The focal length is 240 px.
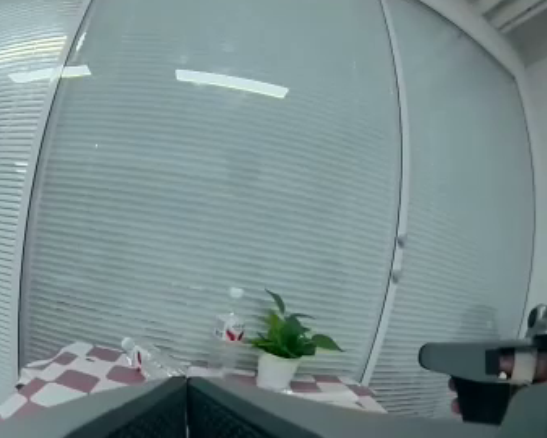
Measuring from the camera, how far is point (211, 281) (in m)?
0.610

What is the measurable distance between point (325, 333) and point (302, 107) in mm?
658

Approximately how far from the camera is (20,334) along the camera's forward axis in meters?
0.403

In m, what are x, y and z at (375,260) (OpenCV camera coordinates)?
(0.313, 0.117, 0.761)

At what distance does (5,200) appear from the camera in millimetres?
437

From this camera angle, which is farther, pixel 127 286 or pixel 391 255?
pixel 391 255

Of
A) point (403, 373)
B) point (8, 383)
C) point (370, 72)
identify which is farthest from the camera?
point (370, 72)

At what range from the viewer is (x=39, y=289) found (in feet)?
1.479

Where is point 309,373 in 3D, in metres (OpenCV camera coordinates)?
(0.130, 0.442, 0.657)

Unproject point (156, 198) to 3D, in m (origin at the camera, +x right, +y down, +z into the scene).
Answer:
(-0.296, -0.061, 0.589)

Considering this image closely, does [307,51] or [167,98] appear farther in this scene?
[307,51]

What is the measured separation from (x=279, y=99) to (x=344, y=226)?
40.7 cm

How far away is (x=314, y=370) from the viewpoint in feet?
2.188

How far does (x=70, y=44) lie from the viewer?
54.6 centimetres

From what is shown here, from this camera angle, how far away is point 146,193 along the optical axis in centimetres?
58.2

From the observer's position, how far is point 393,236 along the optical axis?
787 millimetres

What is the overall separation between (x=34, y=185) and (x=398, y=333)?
1.211 m

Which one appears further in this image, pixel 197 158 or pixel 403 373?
pixel 403 373

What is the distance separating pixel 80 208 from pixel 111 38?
22.58 inches

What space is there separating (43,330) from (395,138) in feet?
4.110

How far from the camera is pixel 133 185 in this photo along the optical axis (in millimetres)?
574

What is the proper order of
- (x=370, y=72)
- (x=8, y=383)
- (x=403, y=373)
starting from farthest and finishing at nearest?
1. (x=370, y=72)
2. (x=403, y=373)
3. (x=8, y=383)

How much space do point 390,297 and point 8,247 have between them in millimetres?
1161
